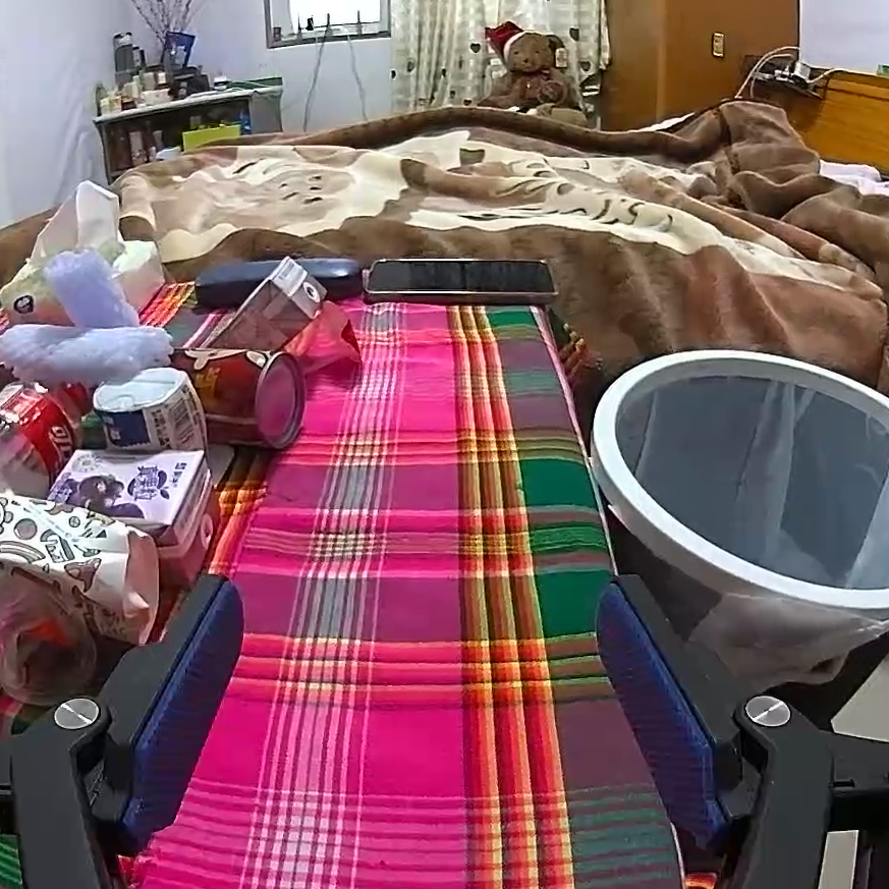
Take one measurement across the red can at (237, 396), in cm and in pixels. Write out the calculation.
Real size ~ 4.8 cm
Opposite edges: (234, 444), (240, 351)
Size in pixels = sqrt((240 - 234)**2 + (444 - 351)**2) = 93 px
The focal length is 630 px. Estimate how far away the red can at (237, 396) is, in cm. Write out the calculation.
Depth = focal length * real size / size in pixels = 630 * 4.8 / 93 = 32.5 cm
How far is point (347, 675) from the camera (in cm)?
20.9
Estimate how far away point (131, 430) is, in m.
0.268
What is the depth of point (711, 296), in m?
0.687
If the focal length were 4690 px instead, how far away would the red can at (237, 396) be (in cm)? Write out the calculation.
Depth = focal length * real size / size in pixels = 4690 * 4.8 / 93 = 242.1 cm
